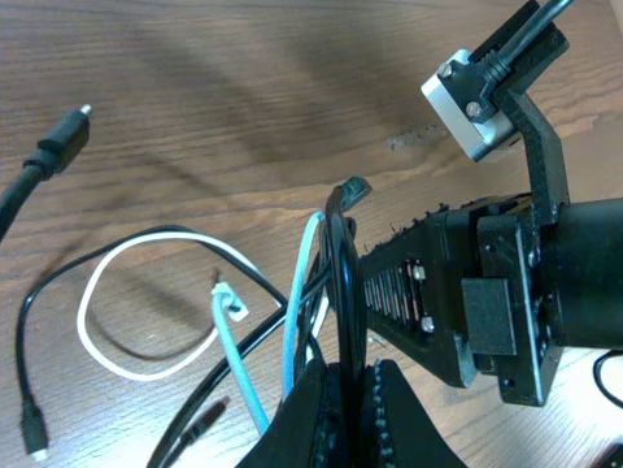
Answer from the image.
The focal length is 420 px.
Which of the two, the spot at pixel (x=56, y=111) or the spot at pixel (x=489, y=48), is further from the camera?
The spot at pixel (x=56, y=111)
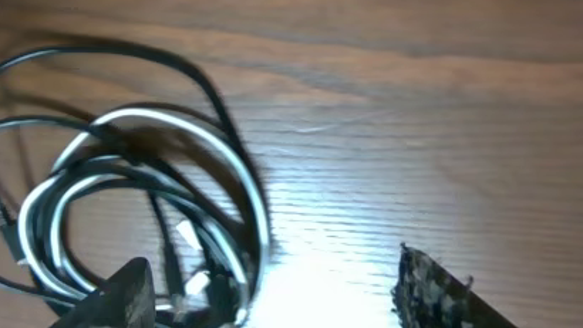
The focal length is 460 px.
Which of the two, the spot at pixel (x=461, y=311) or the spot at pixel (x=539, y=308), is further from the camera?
The spot at pixel (x=539, y=308)
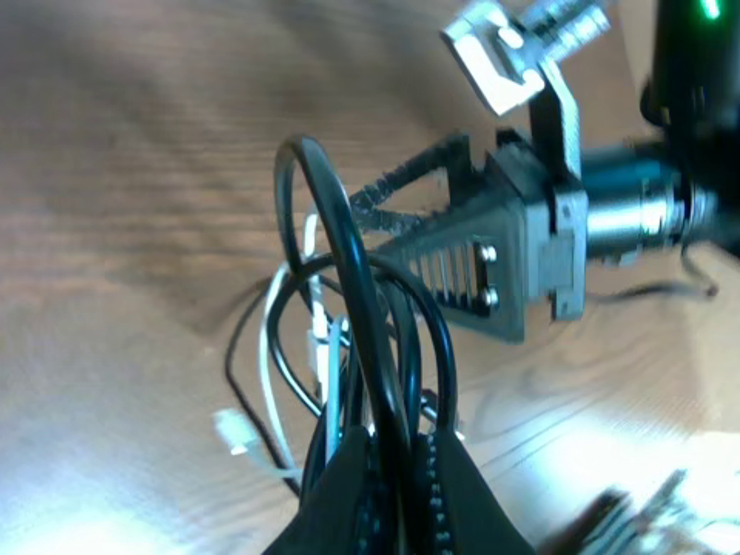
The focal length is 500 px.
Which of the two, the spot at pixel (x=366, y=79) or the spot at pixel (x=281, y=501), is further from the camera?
The spot at pixel (x=366, y=79)
